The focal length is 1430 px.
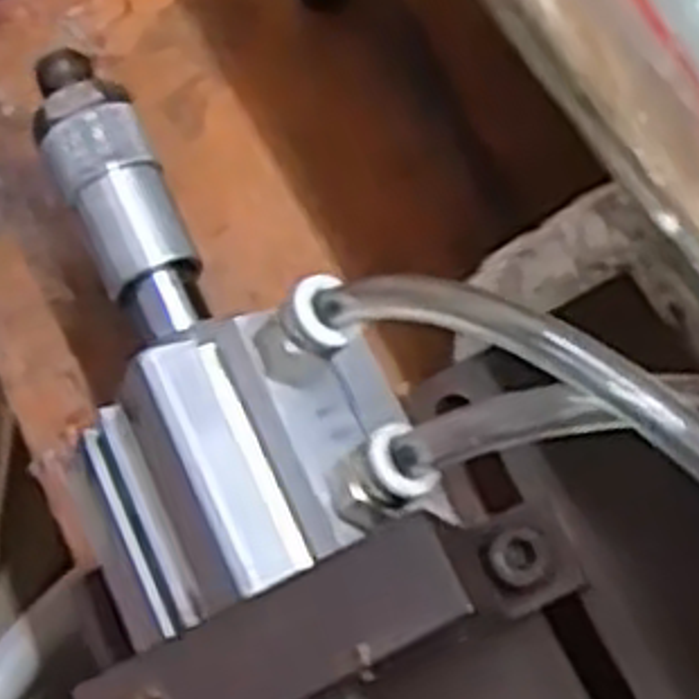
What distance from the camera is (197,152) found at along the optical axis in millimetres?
392

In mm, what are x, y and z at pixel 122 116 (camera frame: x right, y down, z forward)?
(-50, -52, 313)

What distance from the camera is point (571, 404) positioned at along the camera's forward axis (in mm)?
244

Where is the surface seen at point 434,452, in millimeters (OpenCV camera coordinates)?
(15, 18, 253)

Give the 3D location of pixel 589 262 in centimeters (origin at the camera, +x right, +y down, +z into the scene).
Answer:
(5.7, -2.1, 33.8)

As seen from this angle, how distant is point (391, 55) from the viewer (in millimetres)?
397

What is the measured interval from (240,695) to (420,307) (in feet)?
0.241

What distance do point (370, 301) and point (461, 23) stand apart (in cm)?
15.5

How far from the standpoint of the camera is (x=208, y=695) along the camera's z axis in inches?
9.77

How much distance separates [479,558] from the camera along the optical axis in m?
0.291

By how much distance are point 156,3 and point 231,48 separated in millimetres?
25

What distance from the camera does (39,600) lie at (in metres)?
0.516

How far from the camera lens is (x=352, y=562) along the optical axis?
0.247 meters

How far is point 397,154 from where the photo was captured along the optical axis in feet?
1.315

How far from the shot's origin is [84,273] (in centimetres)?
37.6
